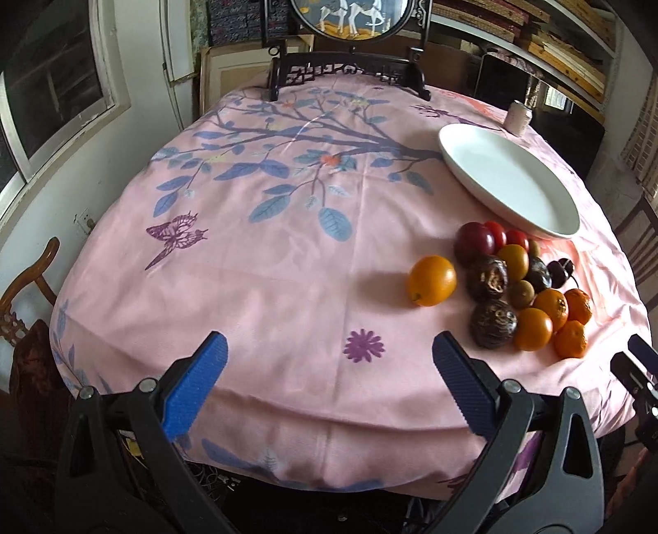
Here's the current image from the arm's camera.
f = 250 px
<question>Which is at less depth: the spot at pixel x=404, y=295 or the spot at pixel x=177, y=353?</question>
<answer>the spot at pixel x=177, y=353</answer>
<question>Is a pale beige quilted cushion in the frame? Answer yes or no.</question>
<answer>no</answer>
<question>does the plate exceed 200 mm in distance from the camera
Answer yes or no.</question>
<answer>yes</answer>
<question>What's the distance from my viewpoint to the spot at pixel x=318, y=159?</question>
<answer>290 mm</answer>
